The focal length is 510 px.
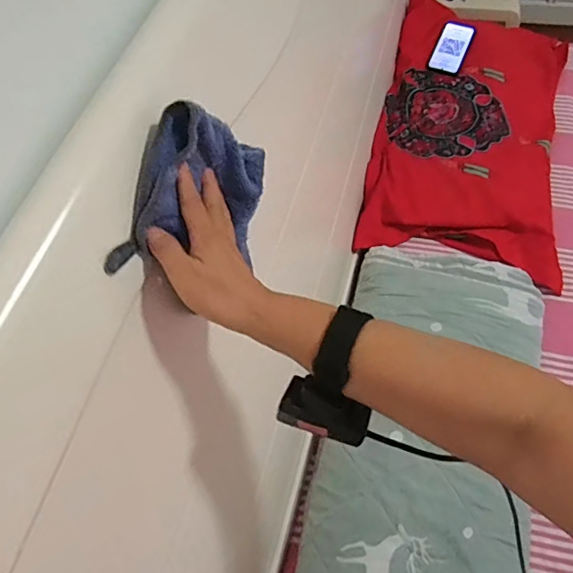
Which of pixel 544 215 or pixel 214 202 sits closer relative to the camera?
pixel 214 202

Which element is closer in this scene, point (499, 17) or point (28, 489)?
point (28, 489)

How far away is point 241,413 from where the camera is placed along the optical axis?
60.1cm

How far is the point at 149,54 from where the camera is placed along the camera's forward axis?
48.5cm

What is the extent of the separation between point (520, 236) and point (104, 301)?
76.8 centimetres

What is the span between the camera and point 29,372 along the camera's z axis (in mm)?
386

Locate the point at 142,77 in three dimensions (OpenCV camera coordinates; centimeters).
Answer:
(-12.9, -19.3, 47.5)

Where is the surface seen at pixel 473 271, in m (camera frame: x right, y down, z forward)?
(0.323, -0.026, 0.840)

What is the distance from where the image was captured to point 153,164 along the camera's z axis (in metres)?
0.431

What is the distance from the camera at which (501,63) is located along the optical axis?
1.100 m

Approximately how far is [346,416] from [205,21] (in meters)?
0.429

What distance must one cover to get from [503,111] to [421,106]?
189 mm

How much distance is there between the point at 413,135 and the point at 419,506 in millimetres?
678

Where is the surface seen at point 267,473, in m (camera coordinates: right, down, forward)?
(-0.016, 0.225, 0.681)

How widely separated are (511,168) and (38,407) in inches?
35.47

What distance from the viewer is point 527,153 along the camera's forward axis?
0.995m

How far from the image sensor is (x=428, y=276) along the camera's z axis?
83.6 centimetres

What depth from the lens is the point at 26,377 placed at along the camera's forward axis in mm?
383

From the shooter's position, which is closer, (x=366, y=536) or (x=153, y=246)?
(x=153, y=246)

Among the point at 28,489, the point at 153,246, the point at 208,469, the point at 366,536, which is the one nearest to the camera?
the point at 28,489

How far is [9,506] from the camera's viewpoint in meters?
0.375

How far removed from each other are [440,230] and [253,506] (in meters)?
0.561

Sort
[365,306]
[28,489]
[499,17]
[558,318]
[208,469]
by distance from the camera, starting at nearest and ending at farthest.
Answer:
[28,489] → [208,469] → [365,306] → [558,318] → [499,17]
